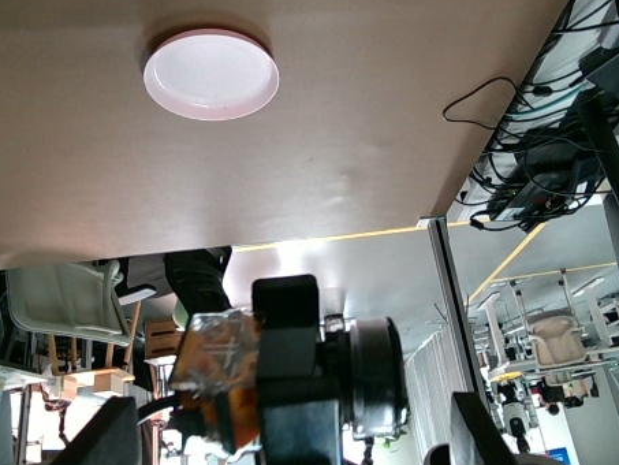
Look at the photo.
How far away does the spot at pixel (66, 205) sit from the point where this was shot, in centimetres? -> 107.4 cm.
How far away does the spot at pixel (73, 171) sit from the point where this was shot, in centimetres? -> 95.3 cm.
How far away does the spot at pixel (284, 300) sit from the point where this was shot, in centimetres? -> 31.7 cm.
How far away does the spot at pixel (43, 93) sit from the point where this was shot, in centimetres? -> 75.1 cm.
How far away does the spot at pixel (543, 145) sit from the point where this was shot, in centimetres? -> 104.2 cm.
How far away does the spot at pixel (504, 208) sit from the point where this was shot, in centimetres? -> 124.8 cm.
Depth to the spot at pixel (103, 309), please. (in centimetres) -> 174.3 cm.
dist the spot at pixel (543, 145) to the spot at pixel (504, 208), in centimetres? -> 23.7 cm.
